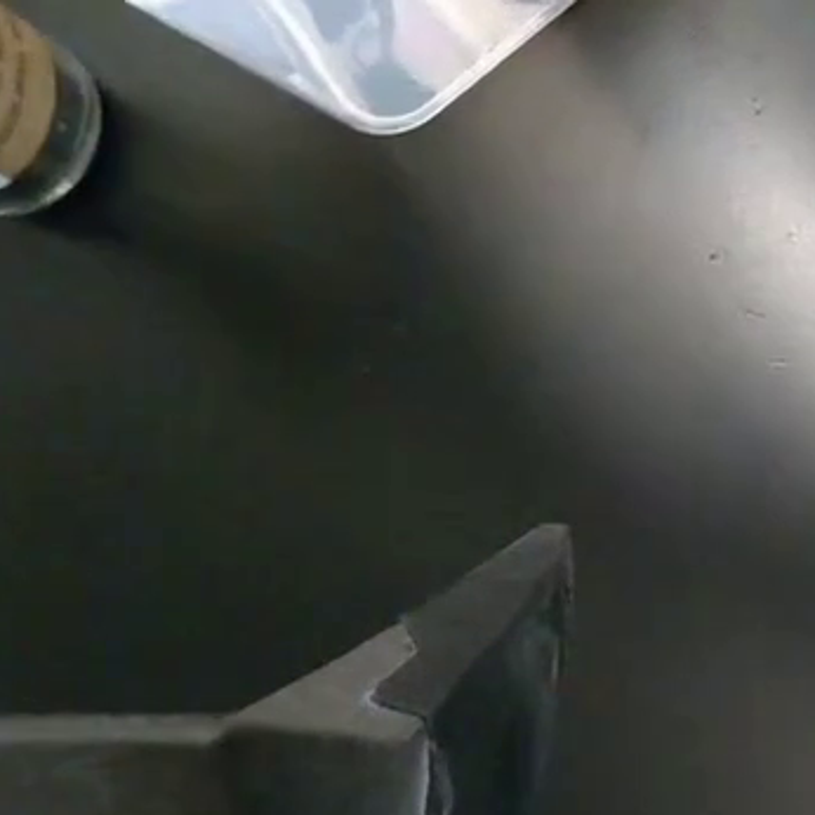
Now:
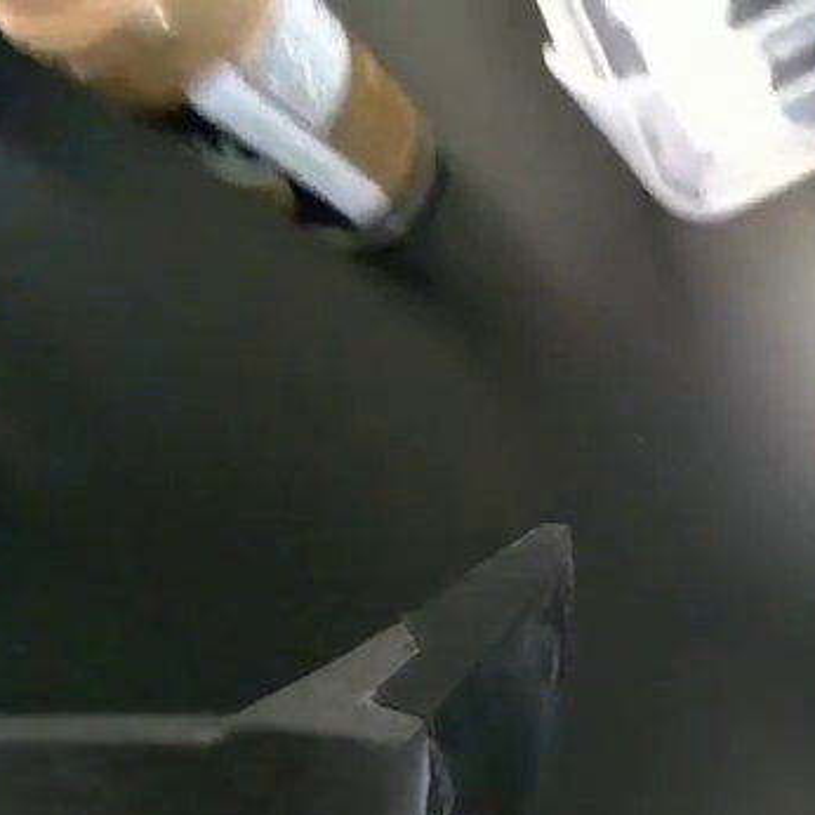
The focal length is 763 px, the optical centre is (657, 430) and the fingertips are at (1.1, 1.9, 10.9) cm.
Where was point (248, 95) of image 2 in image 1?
out of view
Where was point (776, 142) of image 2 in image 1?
[473, 2]
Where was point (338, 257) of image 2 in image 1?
[2, 225]
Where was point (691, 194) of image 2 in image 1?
[382, 93]
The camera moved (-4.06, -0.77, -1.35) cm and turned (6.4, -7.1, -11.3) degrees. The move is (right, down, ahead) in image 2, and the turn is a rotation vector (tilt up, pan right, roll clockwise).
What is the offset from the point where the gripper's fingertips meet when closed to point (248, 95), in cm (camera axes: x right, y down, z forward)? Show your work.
In image 1: out of view, so can't triangulate
Depth ≈ 19.8 cm
Right of the camera = (x − centre x) × depth / focal length = (248 − 657) × 19.8 / 763 = -10.6 cm
Down from the camera = (y − centre y) × depth / focal length = (95 − 430) × 19.8 / 763 = -8.7 cm
Offset = (right, down, depth) − fingertips = (-10.6, -8.7, 19.8) − (1.1, 1.9, 10.9) = (-11.7, -10.6, 8.9) cm
Would the fingertips close on that exact spot? no
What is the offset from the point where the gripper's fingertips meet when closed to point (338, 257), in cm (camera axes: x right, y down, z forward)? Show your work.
In image 1: (2, 225)
Lens distortion: small
With the camera's turn undone = (2, 225) rotated by (-6.4, 7.1, 11.3) degrees = (204, 226)
Parallax in x = 204 − 338 = -134 px
Pixels from centre = 204 − 657 = -453 px
Depth = (focal length × move right − pixels from centre × move ahead) / parallax = (763 × (-4.06) − (-453) × (-1.35)) / (-134) = (-3097.78 − 611.55) / (-134) = -3709.33 / (-134) = 27.7 cm
Right of the camera = (x − centre x) × depth / focal length = (338 − 657) × 27.7 / 763 = -11.6 cm
Down from the camera = (y − centre y) × depth / focal length = (257 − 430) × 27.7 / 763 = -6.3 cm
Offset = (right, down, depth) − fingertips = (-11.6, -6.3, 27.7) − (1.1, 1.9, 10.9) = (-12.7, -8.2, 16.8) cm
Would the fingertips close on that exact spot? no
